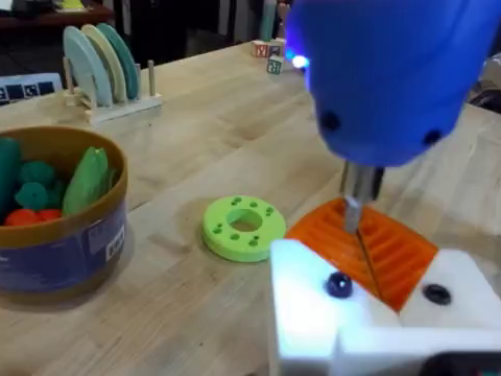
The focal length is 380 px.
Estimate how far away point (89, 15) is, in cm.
147.3
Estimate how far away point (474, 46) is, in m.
0.079
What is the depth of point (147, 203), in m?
0.434
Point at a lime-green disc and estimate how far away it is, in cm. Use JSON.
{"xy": [242, 220], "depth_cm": 41.8}
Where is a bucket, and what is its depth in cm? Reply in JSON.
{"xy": [45, 261], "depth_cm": 27.1}
